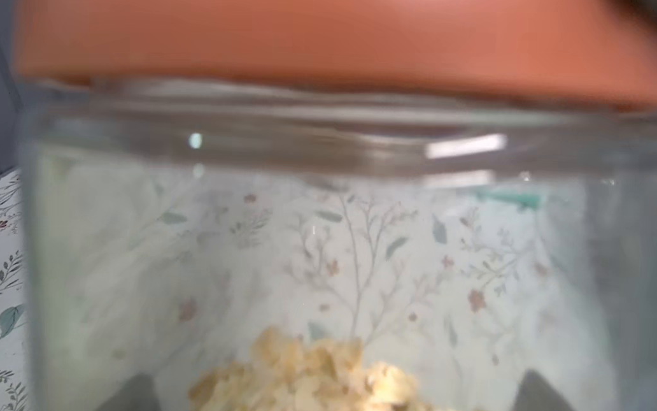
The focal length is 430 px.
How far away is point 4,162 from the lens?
0.57 m

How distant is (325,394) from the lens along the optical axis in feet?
0.16

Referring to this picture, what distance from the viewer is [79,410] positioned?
0.06m

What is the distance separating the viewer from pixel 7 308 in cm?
37.1

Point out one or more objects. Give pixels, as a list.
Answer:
- clear jar [351, 230]

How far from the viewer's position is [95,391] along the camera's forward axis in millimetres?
65

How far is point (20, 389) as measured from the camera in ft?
1.04

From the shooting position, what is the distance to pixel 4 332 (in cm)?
35.3

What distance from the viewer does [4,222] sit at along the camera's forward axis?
460 millimetres
